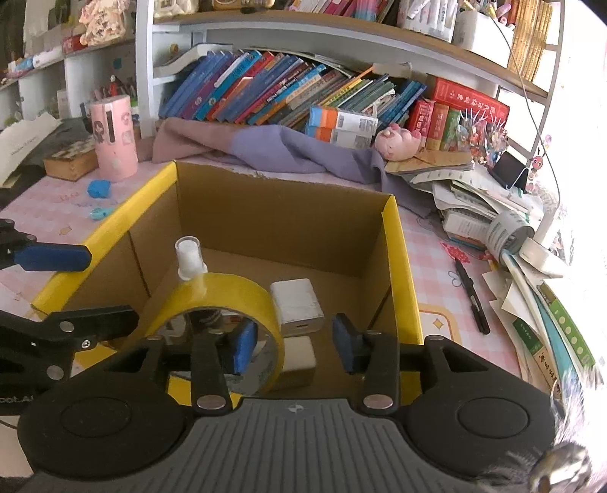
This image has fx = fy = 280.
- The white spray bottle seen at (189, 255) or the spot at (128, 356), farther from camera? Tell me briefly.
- The white spray bottle seen at (189, 255) is farther.
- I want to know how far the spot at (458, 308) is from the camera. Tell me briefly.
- Close to 31.8 centimetres.
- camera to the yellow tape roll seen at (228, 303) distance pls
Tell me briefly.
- Estimated at 14.4 centimetres.
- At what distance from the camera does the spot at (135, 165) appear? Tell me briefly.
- Somewhere near 49.0 centimetres.
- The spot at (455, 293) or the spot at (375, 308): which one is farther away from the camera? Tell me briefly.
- It's the spot at (455, 293).
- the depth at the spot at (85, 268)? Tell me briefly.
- The depth is 16.6 centimetres.
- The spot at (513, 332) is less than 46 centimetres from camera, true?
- yep
